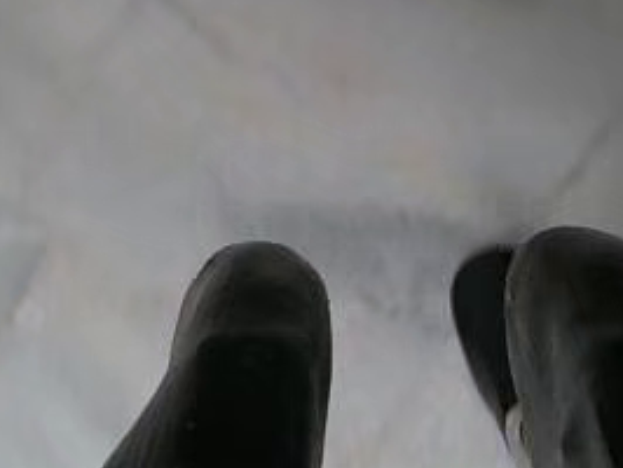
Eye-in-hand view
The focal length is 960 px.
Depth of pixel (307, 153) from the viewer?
0.652m.
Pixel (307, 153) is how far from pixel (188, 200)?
0.091m.
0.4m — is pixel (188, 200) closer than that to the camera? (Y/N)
N.
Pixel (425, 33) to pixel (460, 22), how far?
0.024m.
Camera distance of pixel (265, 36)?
0.653m.
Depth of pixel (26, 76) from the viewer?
0.688m.
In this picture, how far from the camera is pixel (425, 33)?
0.633m.
